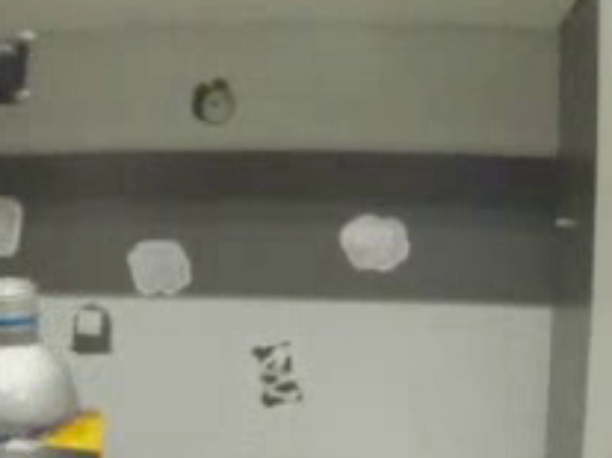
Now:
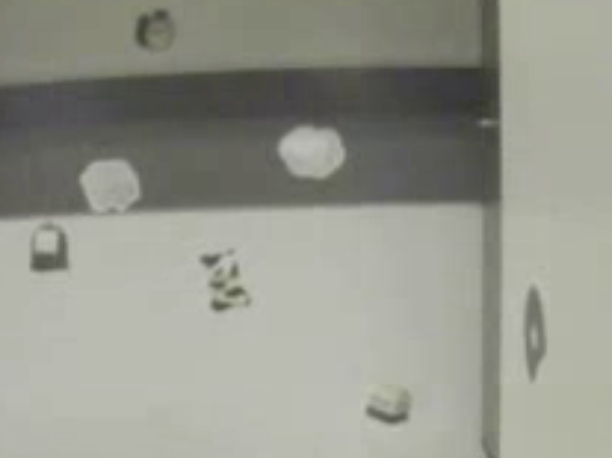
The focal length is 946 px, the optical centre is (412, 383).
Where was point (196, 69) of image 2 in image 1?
[256, 147]
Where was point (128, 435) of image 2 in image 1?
out of view
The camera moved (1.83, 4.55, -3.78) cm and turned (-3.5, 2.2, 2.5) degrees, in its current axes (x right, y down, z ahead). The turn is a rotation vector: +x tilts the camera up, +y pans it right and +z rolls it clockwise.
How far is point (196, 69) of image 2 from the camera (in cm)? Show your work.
Match in image 1: (256, 147)
Lens distortion: too large to triangulate
Depth by eye ~ 70.1 cm
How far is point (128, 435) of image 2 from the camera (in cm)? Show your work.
Match in image 1: out of view, so can't triangulate
Depth by eye ~ 76.6 cm
